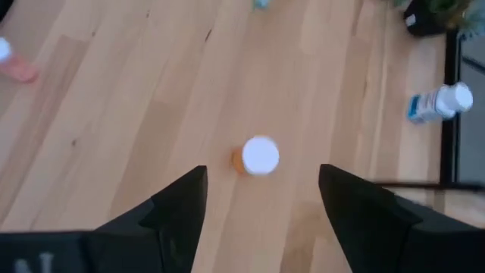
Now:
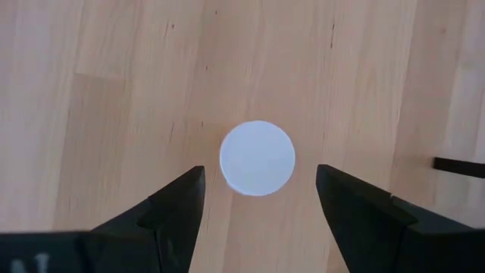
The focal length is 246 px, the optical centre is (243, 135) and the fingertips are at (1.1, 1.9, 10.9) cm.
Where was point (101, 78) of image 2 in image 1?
[168, 102]
